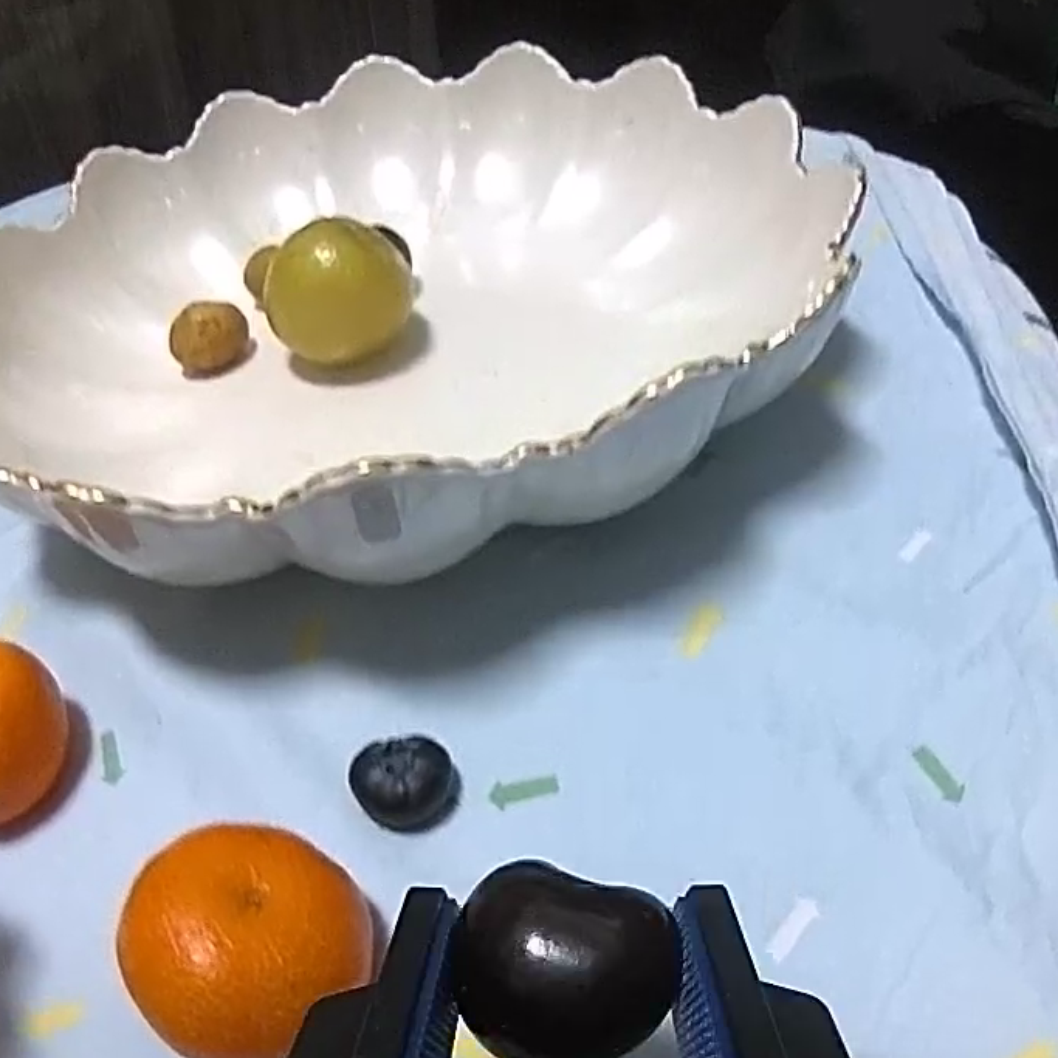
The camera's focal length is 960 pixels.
Query: Cutting a strip off one side of this photo to lose the dark cherry @ (x=563, y=970) but keep the green fruit @ (x=338, y=285), which side should I cut, left or right?
Result: Right.
Query: If the arm was aimed at the dark cherry @ (x=563, y=970) but stopped at the green fruit @ (x=338, y=285), on which side of its target did it miss, left or right?
Result: Left.
Query: Suppose you skip the dark cherry @ (x=563, y=970) except when it is farther from the camera than the blueberry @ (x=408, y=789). Do you skip the dark cherry @ (x=563, y=970)?
Result: Yes.
Query: Under the convention that brightness falls off with distance from the lens in a depth image, which object shows up more brightly, the dark cherry @ (x=563, y=970) or the blueberry?
Result: The dark cherry.
Query: Suppose the green fruit @ (x=338, y=285) exactly fills one box and the blueberry exactly fills another. Which box holds the blueberry, the bigger box or the smaller box?
Result: The smaller box.
Query: Set down on a tray, which would leave more free space on it, the blueberry or the green fruit @ (x=338, y=285)?
Result: The blueberry.
